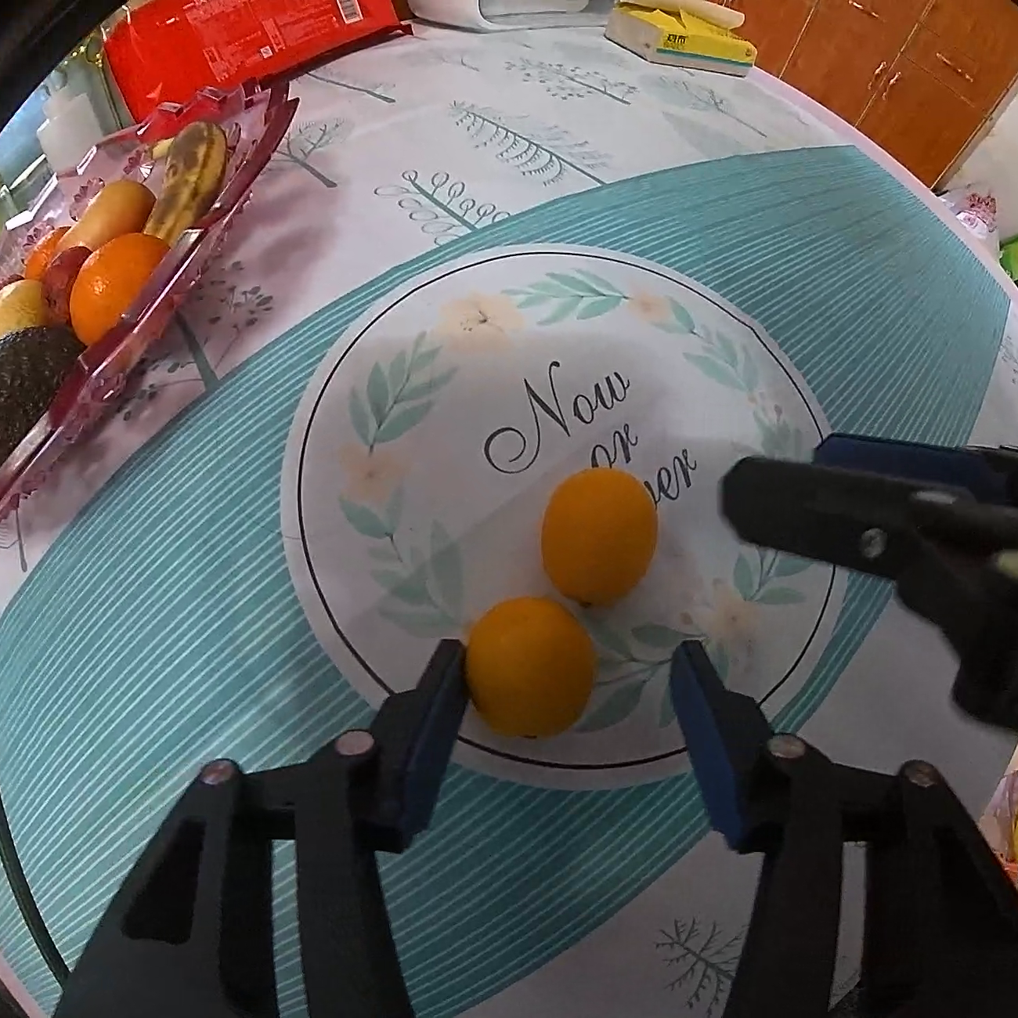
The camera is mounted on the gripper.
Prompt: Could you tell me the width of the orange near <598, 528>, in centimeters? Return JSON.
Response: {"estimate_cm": 3.1}

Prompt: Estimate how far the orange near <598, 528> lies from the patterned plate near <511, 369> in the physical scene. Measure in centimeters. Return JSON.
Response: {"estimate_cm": 7.3}

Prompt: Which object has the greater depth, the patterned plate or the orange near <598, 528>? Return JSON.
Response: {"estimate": "patterned plate"}

